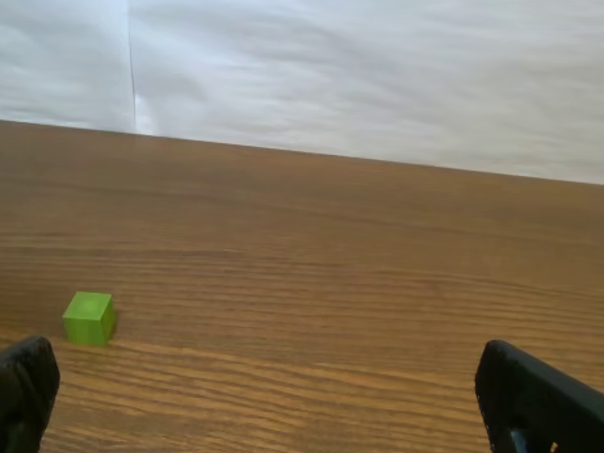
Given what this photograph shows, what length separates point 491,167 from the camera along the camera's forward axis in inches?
25.71

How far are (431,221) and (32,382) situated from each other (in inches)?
18.76

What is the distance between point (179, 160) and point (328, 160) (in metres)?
0.209

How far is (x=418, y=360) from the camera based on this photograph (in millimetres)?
330

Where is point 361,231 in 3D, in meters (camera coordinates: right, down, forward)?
(0.064, 0.006, 0.476)

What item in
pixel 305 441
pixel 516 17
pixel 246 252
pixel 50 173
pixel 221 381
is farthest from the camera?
pixel 516 17

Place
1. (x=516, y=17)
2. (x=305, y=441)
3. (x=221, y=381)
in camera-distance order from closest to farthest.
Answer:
1. (x=305, y=441)
2. (x=221, y=381)
3. (x=516, y=17)

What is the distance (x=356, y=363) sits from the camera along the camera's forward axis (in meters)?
0.319

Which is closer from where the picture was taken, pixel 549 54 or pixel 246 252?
pixel 246 252

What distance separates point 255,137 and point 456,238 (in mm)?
309

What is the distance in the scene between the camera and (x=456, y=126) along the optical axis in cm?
61.8

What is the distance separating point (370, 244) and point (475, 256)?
0.110 metres

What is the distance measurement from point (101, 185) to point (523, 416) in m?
0.492

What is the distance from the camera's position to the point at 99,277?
355 millimetres

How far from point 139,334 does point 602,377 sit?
35.0cm

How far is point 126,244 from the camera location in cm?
39.9

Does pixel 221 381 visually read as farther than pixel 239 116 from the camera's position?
No

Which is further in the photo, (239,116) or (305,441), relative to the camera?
(239,116)

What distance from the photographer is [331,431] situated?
26.9 cm

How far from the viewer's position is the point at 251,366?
30.1 centimetres

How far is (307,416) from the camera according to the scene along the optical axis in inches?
10.82

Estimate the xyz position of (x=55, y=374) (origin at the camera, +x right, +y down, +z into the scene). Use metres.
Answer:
(-0.057, 0.035, 0.095)

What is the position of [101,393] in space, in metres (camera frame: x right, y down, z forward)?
(-0.129, 0.107, 0.264)
